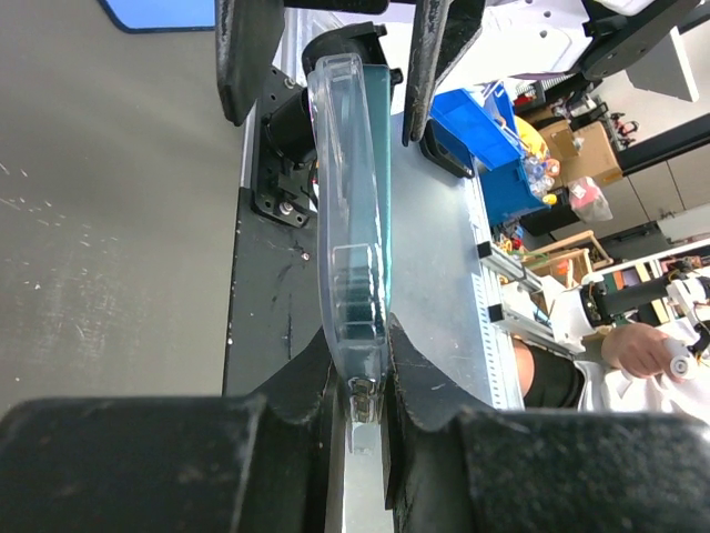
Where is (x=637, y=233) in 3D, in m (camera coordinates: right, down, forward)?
(2.824, -0.342, 4.384)

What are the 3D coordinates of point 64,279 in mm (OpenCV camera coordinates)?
(-189, 8, 274)

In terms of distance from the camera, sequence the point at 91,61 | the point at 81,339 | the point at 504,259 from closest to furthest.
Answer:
1. the point at 81,339
2. the point at 91,61
3. the point at 504,259

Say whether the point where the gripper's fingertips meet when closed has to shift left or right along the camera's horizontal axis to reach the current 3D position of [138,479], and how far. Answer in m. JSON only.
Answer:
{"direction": "left", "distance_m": 0.017}

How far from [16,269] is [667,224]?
16.844ft

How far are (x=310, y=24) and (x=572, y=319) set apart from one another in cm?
76.8

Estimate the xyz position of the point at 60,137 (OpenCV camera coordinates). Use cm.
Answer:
(-21.0, -9.1, 29.9)

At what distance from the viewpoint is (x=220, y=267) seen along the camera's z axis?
1.210 ft

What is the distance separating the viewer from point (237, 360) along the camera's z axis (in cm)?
35.2

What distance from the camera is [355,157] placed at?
78 millimetres

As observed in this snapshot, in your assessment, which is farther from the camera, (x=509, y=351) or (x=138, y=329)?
(x=509, y=351)

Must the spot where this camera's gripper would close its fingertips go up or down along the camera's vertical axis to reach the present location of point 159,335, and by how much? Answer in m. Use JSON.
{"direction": "down", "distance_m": 0.030}

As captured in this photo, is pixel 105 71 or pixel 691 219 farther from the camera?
pixel 691 219

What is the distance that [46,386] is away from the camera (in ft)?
0.816

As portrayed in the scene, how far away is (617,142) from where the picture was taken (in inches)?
166.26

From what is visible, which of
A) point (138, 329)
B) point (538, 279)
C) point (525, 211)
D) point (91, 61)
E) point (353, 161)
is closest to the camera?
point (353, 161)

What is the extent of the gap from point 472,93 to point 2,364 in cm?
81.2

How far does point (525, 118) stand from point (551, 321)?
3707 millimetres

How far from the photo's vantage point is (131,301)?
0.302 meters

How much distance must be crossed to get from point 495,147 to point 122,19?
30.07 inches

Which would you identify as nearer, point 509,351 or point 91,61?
point 91,61

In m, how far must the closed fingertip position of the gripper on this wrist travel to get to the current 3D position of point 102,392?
0.212

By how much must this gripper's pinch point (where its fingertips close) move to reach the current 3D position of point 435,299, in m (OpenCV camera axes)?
(0.109, 0.028, 0.489)

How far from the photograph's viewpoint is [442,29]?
11.1 cm

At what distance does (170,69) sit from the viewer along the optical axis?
15.52 inches

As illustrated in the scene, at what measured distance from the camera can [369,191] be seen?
0.075 meters
